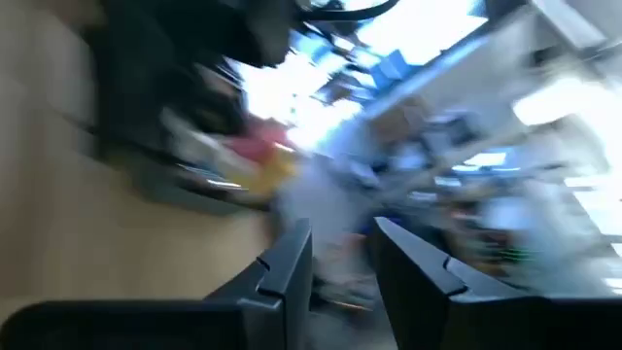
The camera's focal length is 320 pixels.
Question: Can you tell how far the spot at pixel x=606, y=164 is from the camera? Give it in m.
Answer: 3.03

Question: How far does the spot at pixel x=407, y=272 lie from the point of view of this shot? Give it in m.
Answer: 0.08

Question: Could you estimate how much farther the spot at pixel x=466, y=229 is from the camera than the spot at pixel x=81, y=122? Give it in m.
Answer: 2.84

